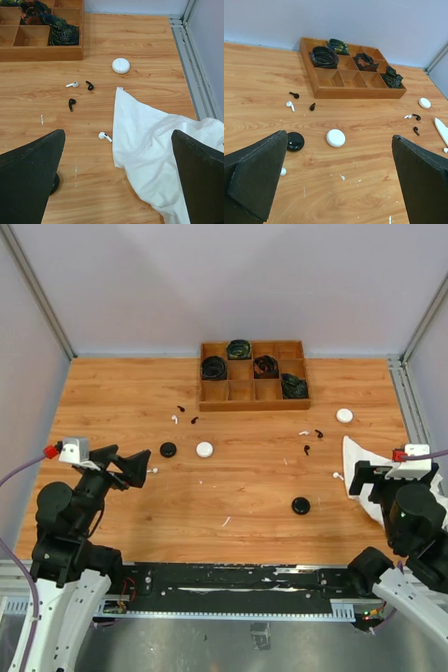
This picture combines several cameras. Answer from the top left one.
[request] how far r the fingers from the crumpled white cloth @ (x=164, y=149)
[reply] About 0.229 meters.
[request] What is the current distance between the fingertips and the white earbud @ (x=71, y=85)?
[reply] About 0.357 meters.
